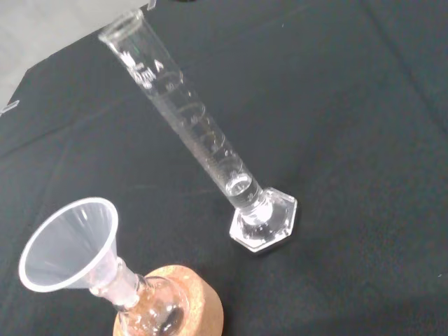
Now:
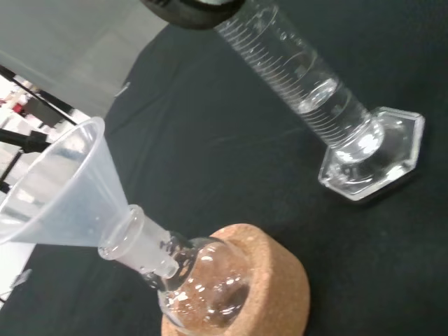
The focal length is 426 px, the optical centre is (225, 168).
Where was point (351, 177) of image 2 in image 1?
[251, 235]
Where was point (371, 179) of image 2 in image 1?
[264, 238]
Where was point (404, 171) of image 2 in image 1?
[285, 235]
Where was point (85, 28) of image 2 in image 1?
out of view
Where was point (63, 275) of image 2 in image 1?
out of view
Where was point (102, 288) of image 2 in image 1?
[23, 310]
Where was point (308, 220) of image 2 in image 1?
[220, 263]
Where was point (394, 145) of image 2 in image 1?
[279, 217]
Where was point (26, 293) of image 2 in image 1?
out of view
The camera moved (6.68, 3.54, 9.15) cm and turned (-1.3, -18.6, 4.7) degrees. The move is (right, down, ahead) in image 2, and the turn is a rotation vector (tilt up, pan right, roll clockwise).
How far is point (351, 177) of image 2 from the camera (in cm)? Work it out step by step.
Match in image 1: (251, 235)
Lens distortion: small
With the camera's turn undone = (251, 235) rotated by (1.3, 18.6, -4.7) degrees = (403, 221)
Disparity in x = 403 − 351 = 52 px
Pixels from centre = 403 − 225 = 178 px
Depth = (focal length × move right − pixels from centre × move ahead) / disparity = (426 × 6.68 − 178 × 9.15) / 52 = (2845.68 − 1628.7) / 52 = 1216.98 / 52 = 23.4 cm
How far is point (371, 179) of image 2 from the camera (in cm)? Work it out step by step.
Match in image 1: (264, 238)
Lens distortion: small
With the camera's turn undone = (264, 238) rotated by (1.3, 18.6, -4.7) degrees = (419, 224)
Disparity in x = 419 − 371 = 48 px
Pixels from centre = 419 − 225 = 194 px
Depth = (focal length × move right − pixels from centre × move ahead) / disparity = (426 × 6.68 − 194 × 9.15) / 48 = (2845.68 − 1775.1) / 48 = 1070.58 / 48 = 22.3 cm
